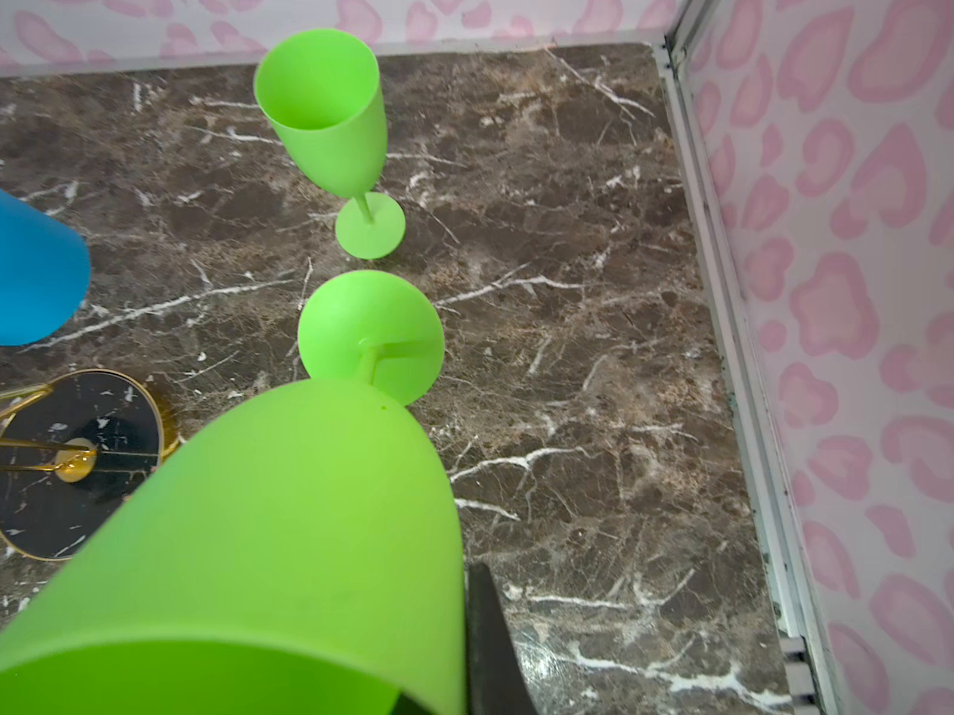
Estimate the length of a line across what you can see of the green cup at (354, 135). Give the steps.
Actual size ~ 7.1 cm
Edge pixels: (300, 168), (385, 118)
Apparent size = sqrt((385 - 300)**2 + (168 - 118)**2) = 99 px
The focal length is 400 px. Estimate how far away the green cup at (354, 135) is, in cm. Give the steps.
Distance = focal length * actual size / apparent size = 400 * 7.1 / 99 = 28.7 cm
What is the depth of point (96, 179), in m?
0.448
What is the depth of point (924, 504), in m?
0.300
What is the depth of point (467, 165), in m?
0.448
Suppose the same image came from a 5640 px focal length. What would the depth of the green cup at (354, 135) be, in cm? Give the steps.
Distance = focal length * actual size / apparent size = 5640 * 7.1 / 99 = 404.5 cm
